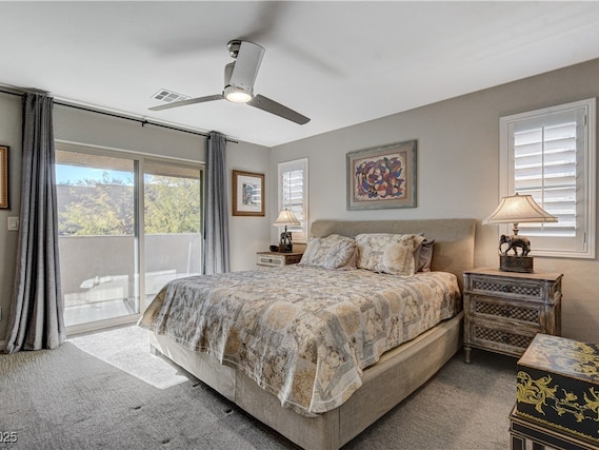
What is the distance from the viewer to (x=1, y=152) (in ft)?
10.2

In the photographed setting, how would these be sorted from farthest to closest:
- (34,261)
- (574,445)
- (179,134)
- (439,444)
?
(179,134)
(34,261)
(439,444)
(574,445)

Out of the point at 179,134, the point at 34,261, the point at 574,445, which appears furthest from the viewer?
the point at 179,134

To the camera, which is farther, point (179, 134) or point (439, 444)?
point (179, 134)

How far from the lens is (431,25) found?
7.30ft

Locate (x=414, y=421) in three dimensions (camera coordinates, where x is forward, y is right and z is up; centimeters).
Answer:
(202, 72, -123)

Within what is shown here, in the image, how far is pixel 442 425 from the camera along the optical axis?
1977mm

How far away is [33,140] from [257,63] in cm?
253

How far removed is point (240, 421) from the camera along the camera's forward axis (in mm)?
2014

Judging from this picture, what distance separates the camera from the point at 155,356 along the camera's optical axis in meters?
2.98

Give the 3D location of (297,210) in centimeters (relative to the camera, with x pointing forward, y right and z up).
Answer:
(514, -4, 24)

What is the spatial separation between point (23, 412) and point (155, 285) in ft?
7.51

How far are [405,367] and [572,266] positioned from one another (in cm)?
189

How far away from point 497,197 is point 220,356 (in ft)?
9.64

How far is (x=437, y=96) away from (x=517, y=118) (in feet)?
2.62

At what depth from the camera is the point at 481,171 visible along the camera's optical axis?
3301 millimetres

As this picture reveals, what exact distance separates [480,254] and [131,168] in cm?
424

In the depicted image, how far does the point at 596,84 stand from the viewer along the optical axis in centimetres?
271

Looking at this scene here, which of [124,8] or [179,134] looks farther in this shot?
[179,134]

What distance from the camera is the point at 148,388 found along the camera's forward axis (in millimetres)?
2402

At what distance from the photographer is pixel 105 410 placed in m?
2.11

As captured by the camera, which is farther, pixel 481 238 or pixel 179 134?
pixel 179 134

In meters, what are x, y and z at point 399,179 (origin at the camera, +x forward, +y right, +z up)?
(3.95, 1.23, 0.56)
